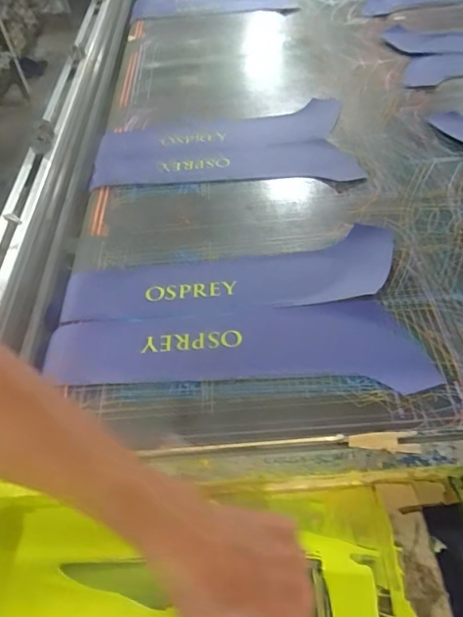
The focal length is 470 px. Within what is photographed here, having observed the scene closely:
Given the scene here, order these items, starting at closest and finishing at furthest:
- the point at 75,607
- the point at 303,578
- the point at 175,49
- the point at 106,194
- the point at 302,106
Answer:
the point at 303,578 < the point at 75,607 < the point at 106,194 < the point at 302,106 < the point at 175,49

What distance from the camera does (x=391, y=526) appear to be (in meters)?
0.443

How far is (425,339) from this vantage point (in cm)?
56.8

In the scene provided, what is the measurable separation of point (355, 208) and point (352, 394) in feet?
1.048

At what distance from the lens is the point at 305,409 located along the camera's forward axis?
0.530 metres

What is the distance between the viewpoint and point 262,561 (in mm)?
303

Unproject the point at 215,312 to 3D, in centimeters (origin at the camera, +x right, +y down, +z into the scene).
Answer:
(-2.2, 0.5, 62.8)

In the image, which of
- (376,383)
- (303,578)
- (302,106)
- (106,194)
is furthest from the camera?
(302,106)

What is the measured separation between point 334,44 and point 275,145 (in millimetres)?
410

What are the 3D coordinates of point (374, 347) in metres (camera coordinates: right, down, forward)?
(0.172, 0.046, 0.567)

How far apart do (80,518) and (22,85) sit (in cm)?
257.4

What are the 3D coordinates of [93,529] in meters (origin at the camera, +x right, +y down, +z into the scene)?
(-0.136, 0.217, 0.464)

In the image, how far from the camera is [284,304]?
62.8 cm

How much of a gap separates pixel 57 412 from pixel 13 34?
251.3cm

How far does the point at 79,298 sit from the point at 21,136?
2017 mm

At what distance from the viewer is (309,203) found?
0.744 meters

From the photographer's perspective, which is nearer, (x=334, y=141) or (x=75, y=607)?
(x=75, y=607)

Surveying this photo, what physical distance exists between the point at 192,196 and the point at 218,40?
1.937 ft

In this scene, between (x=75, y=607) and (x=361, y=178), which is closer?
(x=75, y=607)

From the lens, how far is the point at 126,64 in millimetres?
1122

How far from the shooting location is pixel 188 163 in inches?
33.21

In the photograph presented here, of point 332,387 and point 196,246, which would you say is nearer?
point 332,387

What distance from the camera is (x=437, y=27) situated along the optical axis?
3.520ft
